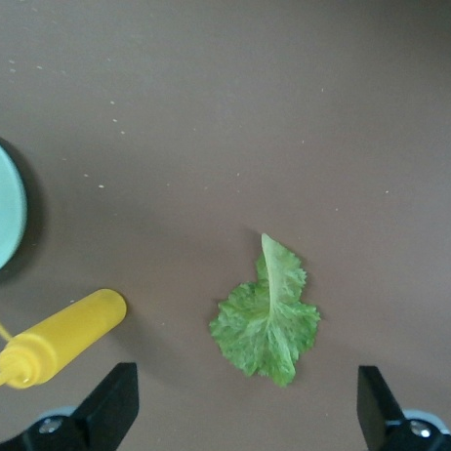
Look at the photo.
[request] The bottle at x=44, y=348, left or right of the fingertips, and how much? A rough figure will do. Tell me briefly.
[reply] Looks like 187 mm to the left.
[request] If we only count the gripper's forward direction, how far is the leaf at x=264, y=327 from the fingertips? A rough figure will do. Tell me briefly.
[reply] Around 245 mm forward.
[request] is it lined up with the leaf at x=264, y=327 within 40 mm or not
True or false?
[reply] false
[request] tcp to the bottle at x=44, y=348 along the approach axis, how far
A rough figure will do. Tell me briefly.
[reply] 154 mm from the fingertips.
